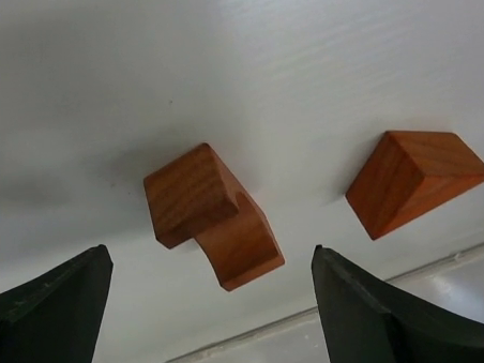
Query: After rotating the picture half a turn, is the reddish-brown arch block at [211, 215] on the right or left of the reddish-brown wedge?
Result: Right.
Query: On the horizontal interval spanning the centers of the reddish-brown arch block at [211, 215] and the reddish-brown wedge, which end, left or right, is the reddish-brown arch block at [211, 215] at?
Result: Left.
